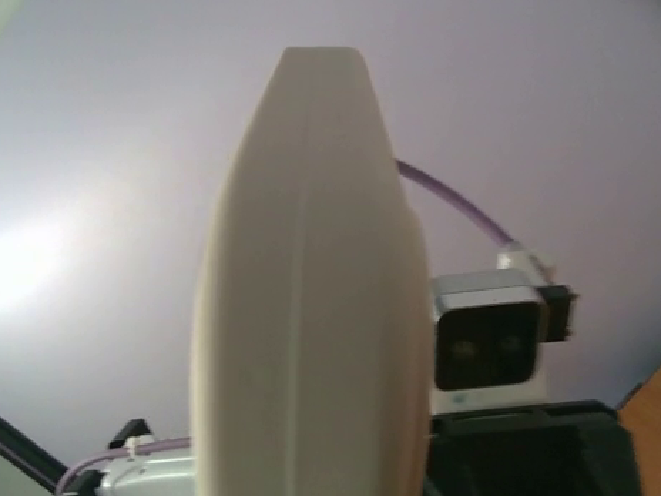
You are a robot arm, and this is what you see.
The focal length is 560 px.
Operator: Estimate the distance from the camera to point <423, 207>. Tell me briefly.
Robot: Maybe 73.8 centimeters.
Operator: Distance from point <489, 54> to point <43, 62>? Tell me briefly.
Robot: Just about 56.1 centimeters.
Operator: Does the gap between the lens and point <7, 483> exceed 60 centimeters? (Y/N)
Robot: Y
Operator: Does the camera see point <43, 62> from a shorter distance than point <657, 481>? (Y/N)
Robot: N
Operator: Give me the depth of point <489, 54>. Tell me briefly.
Robot: About 70.5 centimeters.
Operator: Based on this photo, what's the distance between point <0, 205> and point <250, 404>? Tell me briefly.
Robot: Looks like 79.3 centimeters.
Operator: what is distance of point <0, 205> to the camera
Tell me briefly.
Robot: Roughly 72.6 centimeters from the viewpoint.
Operator: Distance from camera to point <250, 404>: does it exceed 3.7 centimeters? (Y/N)
Robot: Y
